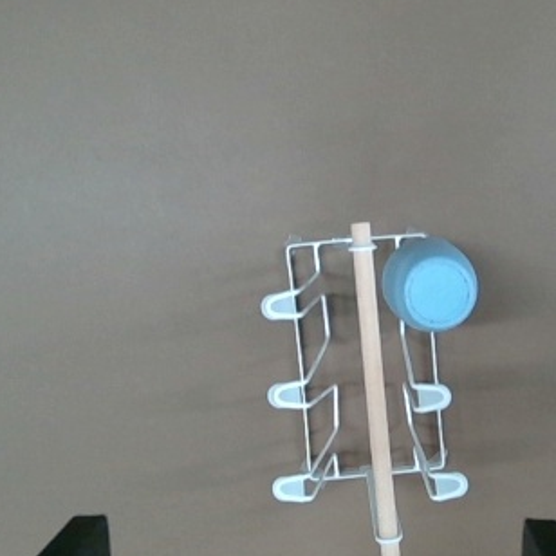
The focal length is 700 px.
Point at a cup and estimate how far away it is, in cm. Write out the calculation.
Location: (430, 286)
Endpoints: (399, 317), (463, 253)
Apparent size = √((463 − 399)² + (317 − 253)²) = 91 px
True size ≈ 6.7 cm
Distance from the camera = focal length × true size / apparent size = 700 × 6.7 / 91 = 51.5 cm
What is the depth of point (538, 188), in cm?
66.8
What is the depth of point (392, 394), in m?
0.684
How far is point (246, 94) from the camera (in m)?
0.655
